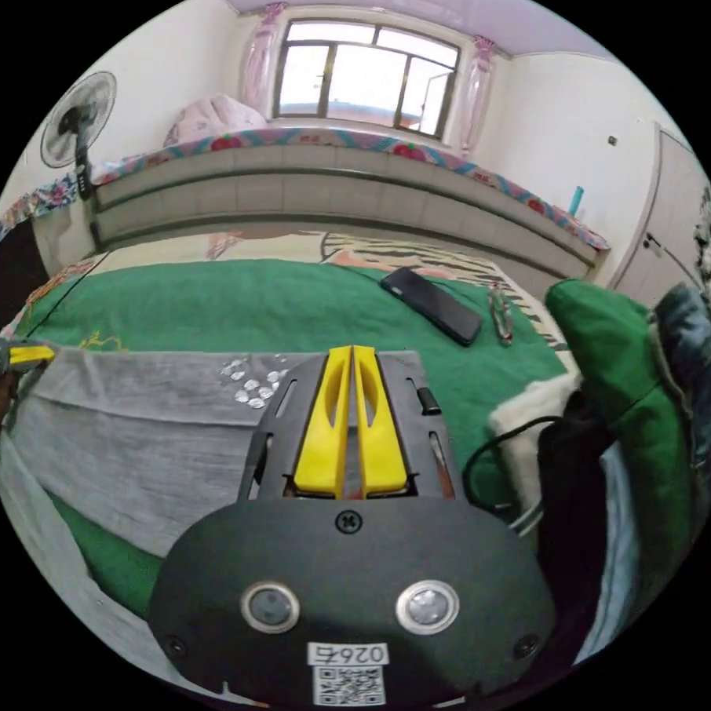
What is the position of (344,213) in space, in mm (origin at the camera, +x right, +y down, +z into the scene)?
(-45, -586, 801)

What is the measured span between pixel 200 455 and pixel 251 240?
44.0 centimetres

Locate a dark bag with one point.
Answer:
(574, 474)

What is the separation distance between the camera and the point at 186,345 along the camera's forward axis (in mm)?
210

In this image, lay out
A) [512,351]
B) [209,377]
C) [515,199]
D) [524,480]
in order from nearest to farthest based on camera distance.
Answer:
[524,480] → [209,377] → [512,351] → [515,199]

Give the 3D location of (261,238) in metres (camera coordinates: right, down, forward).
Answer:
(-0.210, -0.261, 0.427)

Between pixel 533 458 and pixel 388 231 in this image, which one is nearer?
pixel 533 458

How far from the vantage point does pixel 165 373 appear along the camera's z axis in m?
0.183

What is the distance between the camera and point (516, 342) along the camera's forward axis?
0.934 feet

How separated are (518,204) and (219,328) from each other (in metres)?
1.255

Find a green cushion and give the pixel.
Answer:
(620, 366)

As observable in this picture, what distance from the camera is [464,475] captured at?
0.515ft

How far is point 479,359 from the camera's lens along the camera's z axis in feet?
0.823

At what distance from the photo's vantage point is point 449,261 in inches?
17.85

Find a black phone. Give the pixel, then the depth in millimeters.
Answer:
(433, 306), 289 millimeters

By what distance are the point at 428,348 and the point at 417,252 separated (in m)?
0.310

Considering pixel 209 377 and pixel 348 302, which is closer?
pixel 209 377

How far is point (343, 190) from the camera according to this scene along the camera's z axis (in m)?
0.733

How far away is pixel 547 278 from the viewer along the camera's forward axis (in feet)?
3.274

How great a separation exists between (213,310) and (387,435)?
0.893 ft

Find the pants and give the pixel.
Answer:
(133, 427)
